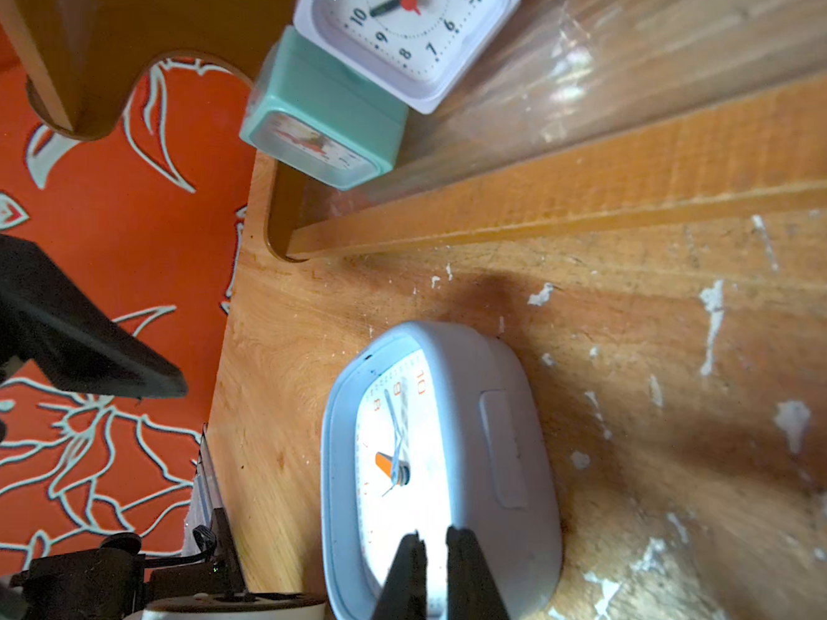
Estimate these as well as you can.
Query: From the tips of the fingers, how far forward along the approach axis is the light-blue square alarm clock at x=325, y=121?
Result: Around 12.7 cm forward.
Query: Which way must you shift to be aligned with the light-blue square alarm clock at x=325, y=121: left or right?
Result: My answer: left.
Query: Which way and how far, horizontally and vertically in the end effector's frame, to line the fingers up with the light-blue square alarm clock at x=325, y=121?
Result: You'd move 4.7 cm left and 7.8 cm up.
